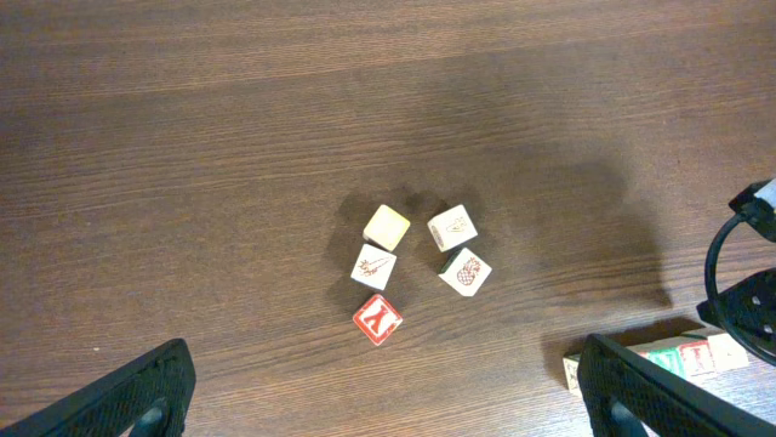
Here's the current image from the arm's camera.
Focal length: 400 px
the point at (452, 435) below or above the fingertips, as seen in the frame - below
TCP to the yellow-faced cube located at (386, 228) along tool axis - 23 cm
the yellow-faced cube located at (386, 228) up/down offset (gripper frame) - down 8 cm
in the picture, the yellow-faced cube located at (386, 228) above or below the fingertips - above
